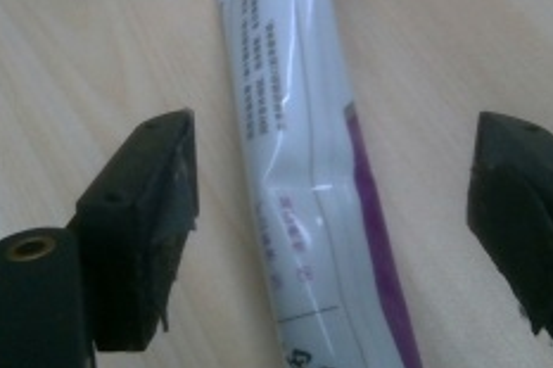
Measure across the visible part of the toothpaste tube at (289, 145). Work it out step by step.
Actual span ~ 3.2 cm
Endpoints: (242, 156), (360, 130)
Apparent span = sqrt((360 - 242)**2 + (156 - 130)**2) = 121 px
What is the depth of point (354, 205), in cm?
12.6
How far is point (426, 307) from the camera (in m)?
0.138
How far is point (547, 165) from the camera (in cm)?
7.6
